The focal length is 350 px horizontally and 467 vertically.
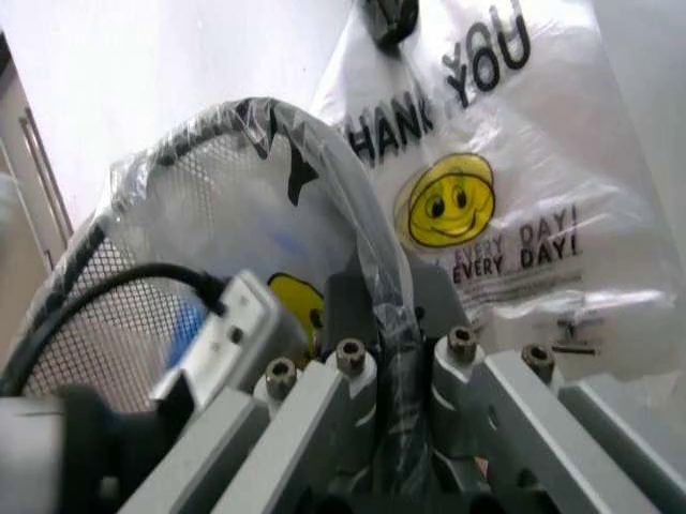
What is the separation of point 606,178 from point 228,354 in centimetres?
29.7

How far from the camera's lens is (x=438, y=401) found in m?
0.091

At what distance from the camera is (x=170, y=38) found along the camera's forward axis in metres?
0.537

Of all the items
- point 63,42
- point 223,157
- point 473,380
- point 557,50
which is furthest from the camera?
point 63,42

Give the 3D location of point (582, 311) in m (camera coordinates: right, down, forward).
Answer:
(0.214, 0.034, 0.303)

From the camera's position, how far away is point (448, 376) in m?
0.088

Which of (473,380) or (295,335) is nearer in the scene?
(473,380)

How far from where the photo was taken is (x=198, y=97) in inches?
21.15

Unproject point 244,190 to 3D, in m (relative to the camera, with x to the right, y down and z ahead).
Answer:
(-0.045, -0.025, 0.162)

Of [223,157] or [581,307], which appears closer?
[223,157]

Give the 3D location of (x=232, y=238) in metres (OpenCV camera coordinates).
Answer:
(-0.055, -0.008, 0.176)

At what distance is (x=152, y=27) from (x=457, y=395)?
2.108 feet

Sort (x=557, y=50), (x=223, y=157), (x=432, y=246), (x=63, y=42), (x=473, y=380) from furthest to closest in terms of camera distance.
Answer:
(x=63, y=42) → (x=432, y=246) → (x=557, y=50) → (x=223, y=157) → (x=473, y=380)

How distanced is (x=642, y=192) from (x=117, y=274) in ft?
1.174

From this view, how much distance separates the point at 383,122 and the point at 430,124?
5.2cm

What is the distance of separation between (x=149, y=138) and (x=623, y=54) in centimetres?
65.5

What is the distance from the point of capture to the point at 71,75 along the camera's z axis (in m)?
0.663

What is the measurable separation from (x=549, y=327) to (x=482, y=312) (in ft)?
0.226

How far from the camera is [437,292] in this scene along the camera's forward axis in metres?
0.112

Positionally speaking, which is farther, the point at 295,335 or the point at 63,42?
the point at 63,42

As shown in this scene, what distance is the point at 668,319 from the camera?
0.849 ft

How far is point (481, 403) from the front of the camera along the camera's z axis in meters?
0.082

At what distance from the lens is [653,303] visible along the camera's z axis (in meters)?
0.263
